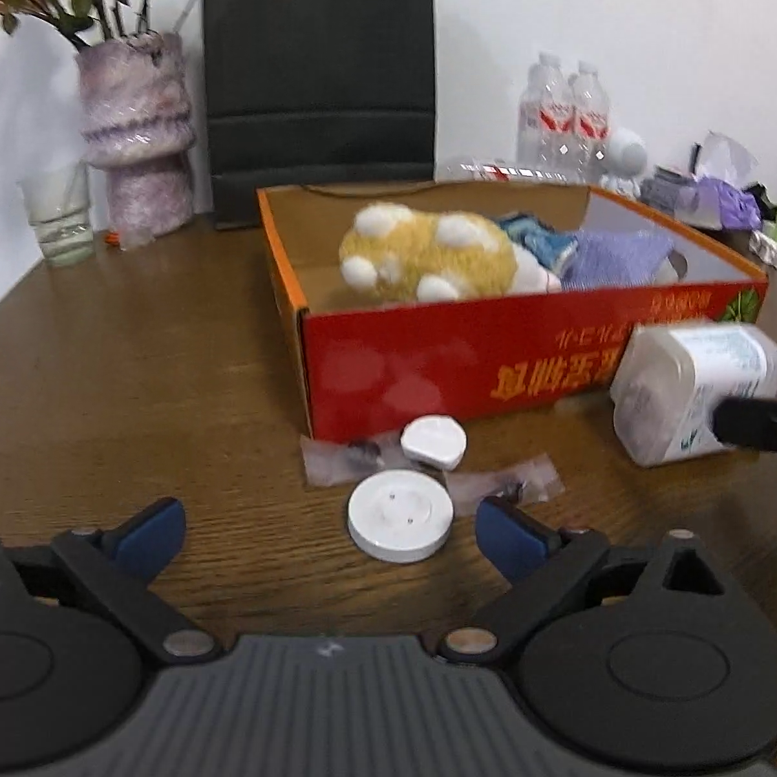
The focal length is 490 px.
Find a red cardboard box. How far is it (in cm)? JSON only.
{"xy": [373, 366], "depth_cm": 20.1}
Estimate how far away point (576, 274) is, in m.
0.31
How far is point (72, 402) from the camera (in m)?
0.27
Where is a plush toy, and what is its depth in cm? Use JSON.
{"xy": [398, 253], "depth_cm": 24.9}
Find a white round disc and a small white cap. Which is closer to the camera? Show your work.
White round disc: pixel (401, 512), depth ≈ 18.2 cm
Small white cap: pixel (434, 439), depth ≈ 21.0 cm
Comparison: 18.2 < 21.0
Closer to the camera: white round disc
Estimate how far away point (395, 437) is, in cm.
22.2
